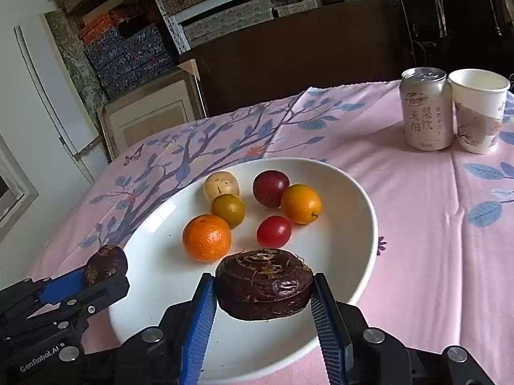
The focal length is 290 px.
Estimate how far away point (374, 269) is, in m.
0.219
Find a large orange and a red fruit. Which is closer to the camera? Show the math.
Large orange: pixel (206, 236), depth ≈ 25.5 cm
Red fruit: pixel (268, 186), depth ≈ 29.1 cm
Compare the depths: 25.5 < 29.1
Answer: large orange
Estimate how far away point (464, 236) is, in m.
0.202
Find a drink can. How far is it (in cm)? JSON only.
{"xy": [425, 91], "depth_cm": 25.7}
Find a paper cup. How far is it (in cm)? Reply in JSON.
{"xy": [479, 93], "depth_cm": 21.3}
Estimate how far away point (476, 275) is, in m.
0.173
